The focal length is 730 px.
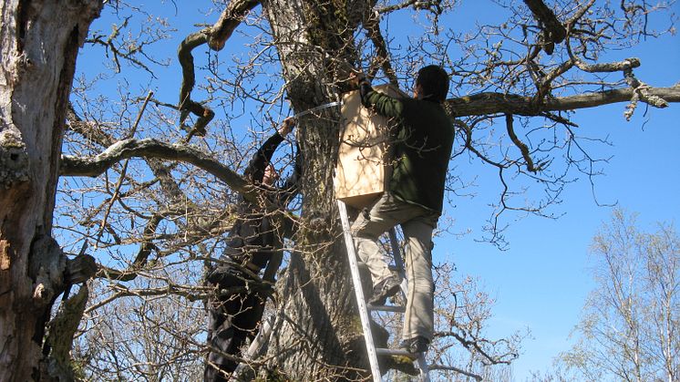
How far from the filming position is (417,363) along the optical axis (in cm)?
473

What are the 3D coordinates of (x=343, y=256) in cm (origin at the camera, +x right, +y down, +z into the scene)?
(2, 47, 523)

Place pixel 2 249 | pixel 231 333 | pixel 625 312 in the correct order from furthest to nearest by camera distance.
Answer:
pixel 625 312 > pixel 231 333 > pixel 2 249

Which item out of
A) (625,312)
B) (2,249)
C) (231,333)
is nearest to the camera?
(2,249)

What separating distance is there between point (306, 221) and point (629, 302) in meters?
20.0

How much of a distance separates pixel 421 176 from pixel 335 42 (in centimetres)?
124

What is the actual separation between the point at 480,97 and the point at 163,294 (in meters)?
3.11

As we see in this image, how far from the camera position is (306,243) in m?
5.23

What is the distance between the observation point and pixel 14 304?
8.43 ft

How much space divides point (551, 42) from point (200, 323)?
401 cm

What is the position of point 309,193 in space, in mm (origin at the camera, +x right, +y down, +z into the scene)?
(-223, 20, 5344)

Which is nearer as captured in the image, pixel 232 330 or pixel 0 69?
pixel 0 69

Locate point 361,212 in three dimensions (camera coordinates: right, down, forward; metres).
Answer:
(0.15, 0.15, 5.09)

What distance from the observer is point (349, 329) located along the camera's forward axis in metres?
5.06

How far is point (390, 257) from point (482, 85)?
176 centimetres

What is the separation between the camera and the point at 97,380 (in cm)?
577

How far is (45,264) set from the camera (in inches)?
104

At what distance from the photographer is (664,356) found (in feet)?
70.0

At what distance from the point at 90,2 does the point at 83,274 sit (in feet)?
3.55

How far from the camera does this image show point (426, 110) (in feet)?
16.7

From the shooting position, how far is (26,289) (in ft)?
8.52

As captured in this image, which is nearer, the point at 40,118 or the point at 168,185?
the point at 40,118

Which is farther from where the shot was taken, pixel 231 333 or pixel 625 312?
pixel 625 312
